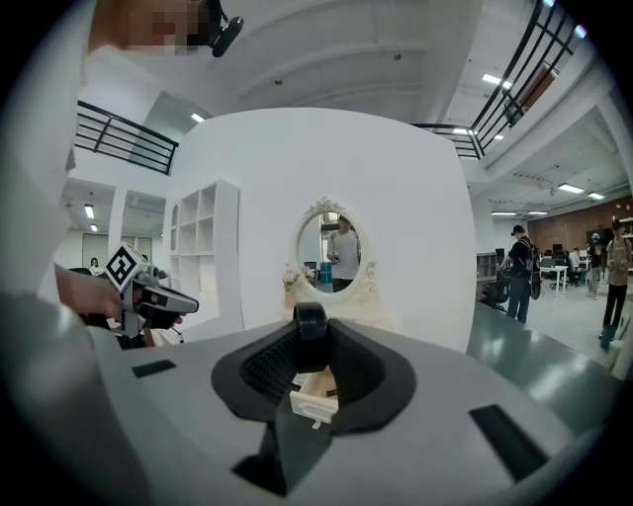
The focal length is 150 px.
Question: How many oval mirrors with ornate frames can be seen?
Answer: Just one.

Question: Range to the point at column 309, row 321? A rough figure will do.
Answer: ~0.10 m.

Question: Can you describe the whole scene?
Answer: A gripper's dark jaws are in the foreground, and beyond them a cream ornate mirror stands before a white curved wall with white shelves to its left. On the left a hand holds a device with a black and white square marker on it. On the right, several people are in an open room with a white floor, and black railings run along the upper level.

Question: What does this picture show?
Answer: It is a wide fisheye view from a gripper camera in a large indoor workspace, looking towards a white curved wall with an ornate mirror in front of it.

